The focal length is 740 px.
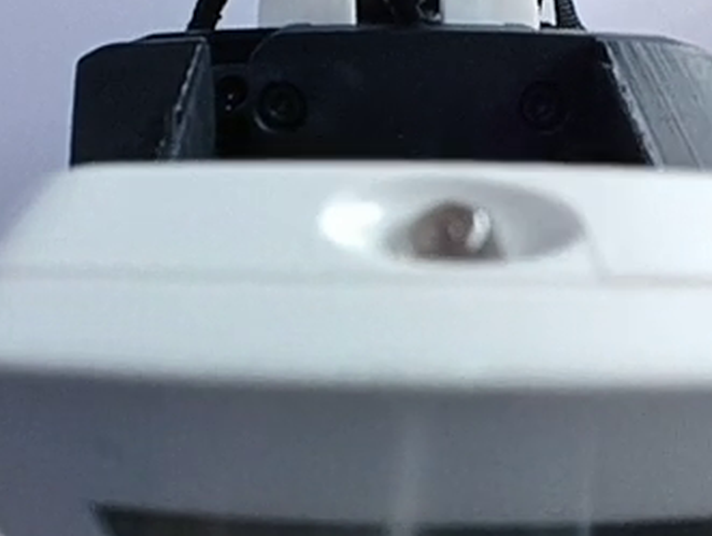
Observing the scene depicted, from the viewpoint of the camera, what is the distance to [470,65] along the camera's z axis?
107mm

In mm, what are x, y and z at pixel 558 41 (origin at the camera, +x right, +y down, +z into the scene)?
(31, -34, 105)

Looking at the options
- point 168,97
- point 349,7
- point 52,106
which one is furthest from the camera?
point 52,106

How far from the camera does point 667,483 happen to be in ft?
0.110

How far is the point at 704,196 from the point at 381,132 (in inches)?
3.04

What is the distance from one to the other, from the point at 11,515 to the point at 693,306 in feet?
0.128

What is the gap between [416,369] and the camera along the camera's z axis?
3.0 centimetres

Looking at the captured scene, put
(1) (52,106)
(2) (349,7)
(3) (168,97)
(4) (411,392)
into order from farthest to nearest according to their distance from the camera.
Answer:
(1) (52,106)
(2) (349,7)
(3) (168,97)
(4) (411,392)

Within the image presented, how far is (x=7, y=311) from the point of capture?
1.27 inches

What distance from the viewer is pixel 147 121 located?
91 mm

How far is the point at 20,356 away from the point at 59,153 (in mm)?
696

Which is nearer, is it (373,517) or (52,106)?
(373,517)

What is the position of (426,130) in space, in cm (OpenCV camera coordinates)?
(1.1, -2.1, 11.0)

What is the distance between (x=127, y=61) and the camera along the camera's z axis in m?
0.100

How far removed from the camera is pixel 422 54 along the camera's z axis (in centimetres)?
10.7

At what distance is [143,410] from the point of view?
0.104 feet

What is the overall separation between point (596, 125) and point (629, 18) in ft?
2.068

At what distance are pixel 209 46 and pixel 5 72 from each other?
0.636 meters

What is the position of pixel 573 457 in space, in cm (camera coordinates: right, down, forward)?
(1.0, 0.9, 3.2)

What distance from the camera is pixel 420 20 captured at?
0.125m

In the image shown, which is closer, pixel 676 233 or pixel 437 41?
pixel 676 233

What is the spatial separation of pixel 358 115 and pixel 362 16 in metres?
0.028

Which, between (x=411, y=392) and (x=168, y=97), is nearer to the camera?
(x=411, y=392)
